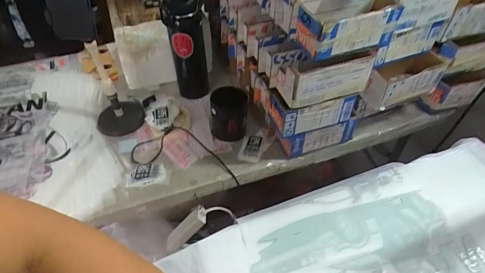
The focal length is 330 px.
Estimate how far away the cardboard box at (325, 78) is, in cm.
58.5
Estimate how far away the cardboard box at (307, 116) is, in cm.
64.4
